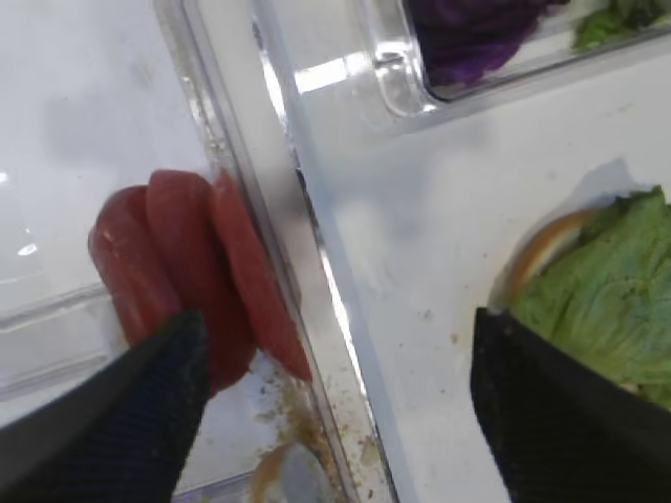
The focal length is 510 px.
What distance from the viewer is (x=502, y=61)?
213 mm

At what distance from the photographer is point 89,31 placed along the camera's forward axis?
0.681 ft

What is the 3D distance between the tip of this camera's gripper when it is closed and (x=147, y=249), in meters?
0.080

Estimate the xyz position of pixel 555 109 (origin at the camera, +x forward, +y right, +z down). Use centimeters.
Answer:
(22.3, 9.4, -5.1)

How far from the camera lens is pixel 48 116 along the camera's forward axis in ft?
0.691

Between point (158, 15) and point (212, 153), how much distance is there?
0.191 ft

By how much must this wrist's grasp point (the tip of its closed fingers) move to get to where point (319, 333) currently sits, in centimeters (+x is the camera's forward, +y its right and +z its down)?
(11.1, -0.9, 2.0)

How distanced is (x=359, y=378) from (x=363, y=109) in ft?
0.397

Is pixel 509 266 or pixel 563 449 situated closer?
pixel 563 449

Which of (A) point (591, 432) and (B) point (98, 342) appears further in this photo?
(B) point (98, 342)

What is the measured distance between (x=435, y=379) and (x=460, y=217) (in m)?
0.076

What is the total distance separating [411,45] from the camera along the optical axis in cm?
16.6

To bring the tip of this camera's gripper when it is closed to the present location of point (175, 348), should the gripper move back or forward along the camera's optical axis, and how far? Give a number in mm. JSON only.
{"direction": "back", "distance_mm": 21}

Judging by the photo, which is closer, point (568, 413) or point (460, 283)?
point (568, 413)

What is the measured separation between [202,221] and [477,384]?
0.107 m

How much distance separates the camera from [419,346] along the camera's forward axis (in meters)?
0.234

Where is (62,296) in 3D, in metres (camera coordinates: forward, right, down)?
(0.221, -0.117, 0.030)

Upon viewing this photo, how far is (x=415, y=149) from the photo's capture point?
8.72 inches

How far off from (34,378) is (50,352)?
1.4cm

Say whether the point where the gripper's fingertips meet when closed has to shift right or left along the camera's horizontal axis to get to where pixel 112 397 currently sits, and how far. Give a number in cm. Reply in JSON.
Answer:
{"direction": "left", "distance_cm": 3.6}

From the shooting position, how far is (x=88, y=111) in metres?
0.212

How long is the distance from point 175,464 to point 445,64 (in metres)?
0.170

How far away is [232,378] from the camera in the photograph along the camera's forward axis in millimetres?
188

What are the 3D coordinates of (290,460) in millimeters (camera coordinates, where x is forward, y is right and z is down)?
(187, -17, 85)

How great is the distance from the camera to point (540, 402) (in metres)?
0.086
